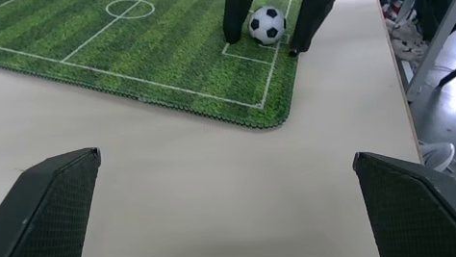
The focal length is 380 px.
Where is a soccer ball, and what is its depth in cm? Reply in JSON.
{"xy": [268, 22], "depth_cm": 22.8}
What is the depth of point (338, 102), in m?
0.197
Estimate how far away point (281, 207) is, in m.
0.135
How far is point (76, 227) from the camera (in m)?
0.083
